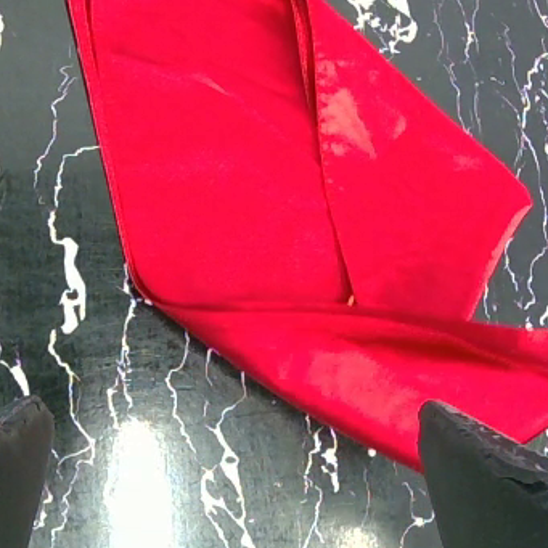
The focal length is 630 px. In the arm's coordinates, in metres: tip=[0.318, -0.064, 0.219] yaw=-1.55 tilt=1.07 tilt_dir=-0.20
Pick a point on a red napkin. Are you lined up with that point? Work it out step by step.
Red napkin: pixel (310, 216)
Where the gripper would land if lowered straight down: (97, 424)
Offset right in the image ≈ 0.127 m
Offset up in the image ≈ 0.133 m
Image right, in the arm's axes = (cos(yaw), sin(yaw)) = (cos(-1.55), sin(-1.55)) = (0.021, -1.000)
Image up, in the arm's axes = (-sin(yaw), cos(yaw)) = (1.000, 0.021)
Move = offset right × image right + offset up × image up = 0.127 × (0.021, -1.000) + 0.133 × (1.000, 0.021) = (0.136, -0.124) m
Target = tip + move = (0.318, -0.064) + (0.136, -0.124) = (0.454, -0.188) m
Distance to move = √(0.136² + (-0.124)²) = 0.184 m
Lined up (within 0.02 m)? 0.184 ≥ 0.02, so no
